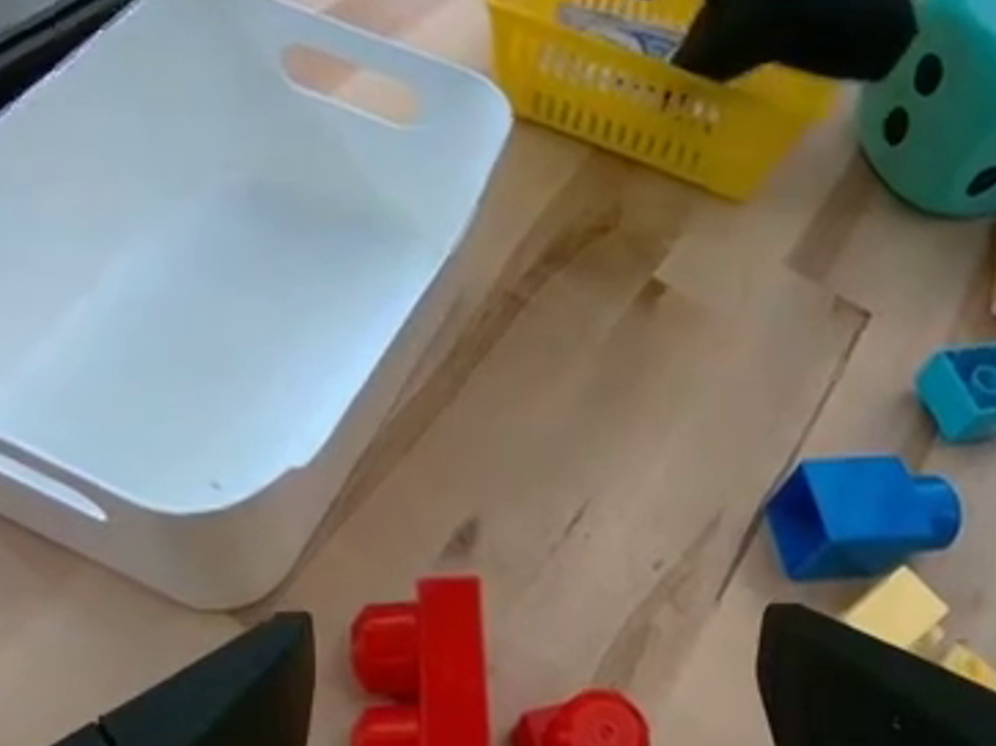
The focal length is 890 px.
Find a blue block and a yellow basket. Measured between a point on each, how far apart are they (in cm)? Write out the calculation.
Blue block: at (862, 511), depth ≈ 29.2 cm
Yellow basket: at (709, 133), depth ≈ 37.9 cm
Gap across the image ≈ 16.2 cm
Depth gap = 37.9 − 29.2 = 8.7 cm
Distance = √(gap across the image² + depth gap²) = √(16.2² + 8.7²) = 18.4 cm
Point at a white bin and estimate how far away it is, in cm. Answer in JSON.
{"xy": [130, 311], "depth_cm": 33.5}
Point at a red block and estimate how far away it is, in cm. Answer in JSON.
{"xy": [423, 736], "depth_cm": 23.8}
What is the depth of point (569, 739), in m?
0.237
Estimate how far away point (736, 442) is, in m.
0.339
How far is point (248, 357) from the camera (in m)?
0.330
